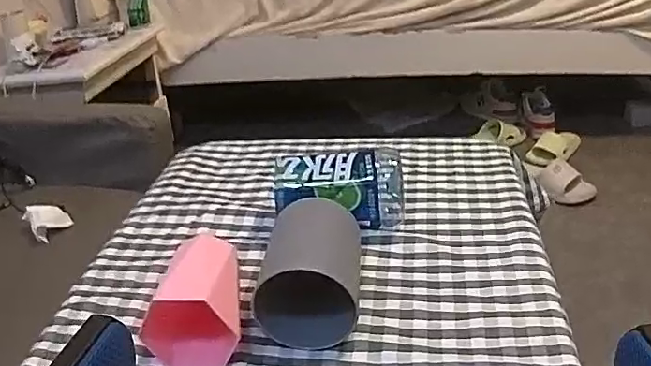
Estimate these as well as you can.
- For a person standing opposite the camera and facing it, which side of the pink angular cup located at 192,323 is the grey round cup located at 312,260 on from their point of view, right or left?
Options: right | left
- left
- Which side of the pink angular cup located at 192,323 do I nudge, left or right, so it ends up farther from the middle of the image?
Options: left | right
- right
